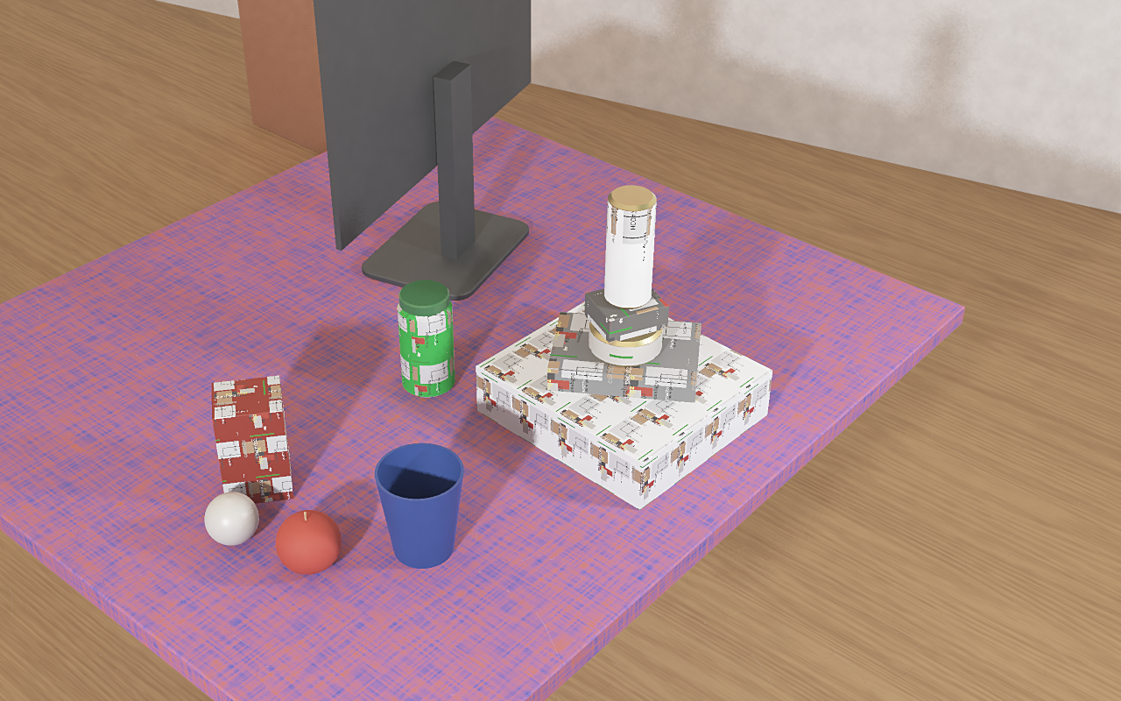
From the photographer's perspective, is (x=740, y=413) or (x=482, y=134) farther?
(x=482, y=134)

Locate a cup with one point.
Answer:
[420, 519]

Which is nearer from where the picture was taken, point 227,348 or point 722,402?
point 722,402

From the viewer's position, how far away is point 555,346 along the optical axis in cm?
166.8

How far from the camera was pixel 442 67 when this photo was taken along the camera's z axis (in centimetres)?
186.2

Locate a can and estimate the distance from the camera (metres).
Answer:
(630, 246), 1.561 metres

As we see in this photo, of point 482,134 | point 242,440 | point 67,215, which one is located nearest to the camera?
point 242,440

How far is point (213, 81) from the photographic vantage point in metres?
4.24

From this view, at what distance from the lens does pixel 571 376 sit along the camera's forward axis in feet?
5.37

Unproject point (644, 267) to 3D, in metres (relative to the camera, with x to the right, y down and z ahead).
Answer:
(0.092, -0.092, 1.583)

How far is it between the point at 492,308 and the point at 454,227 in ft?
0.45

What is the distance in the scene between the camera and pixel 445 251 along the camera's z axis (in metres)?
1.99

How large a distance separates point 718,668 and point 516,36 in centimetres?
109.7

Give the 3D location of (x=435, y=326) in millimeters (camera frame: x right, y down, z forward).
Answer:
(-147, -28, 1685)

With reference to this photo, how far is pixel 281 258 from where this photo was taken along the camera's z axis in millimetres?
2007

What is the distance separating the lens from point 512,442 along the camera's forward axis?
1.68m

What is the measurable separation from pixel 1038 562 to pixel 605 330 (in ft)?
4.49

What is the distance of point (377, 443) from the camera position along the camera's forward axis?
1.68 metres

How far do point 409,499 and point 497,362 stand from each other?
0.992ft
